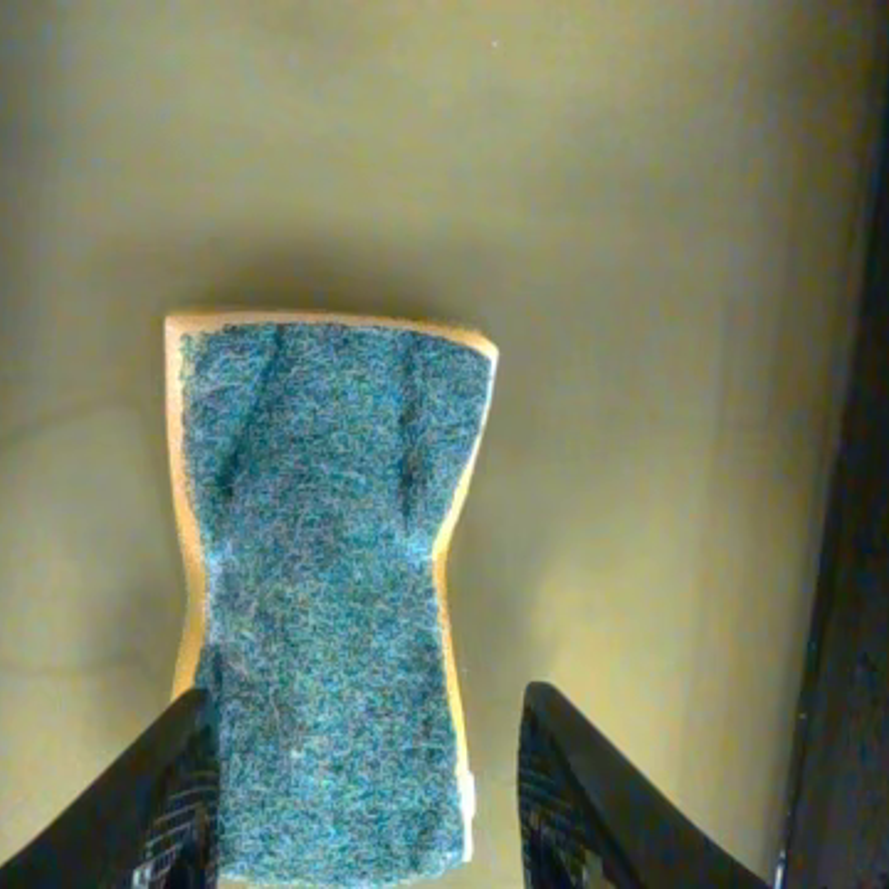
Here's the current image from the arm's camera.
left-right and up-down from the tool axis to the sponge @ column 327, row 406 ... 0.006 meters to the left; 0.023 meters up.
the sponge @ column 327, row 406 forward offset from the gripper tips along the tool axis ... 0.044 meters.
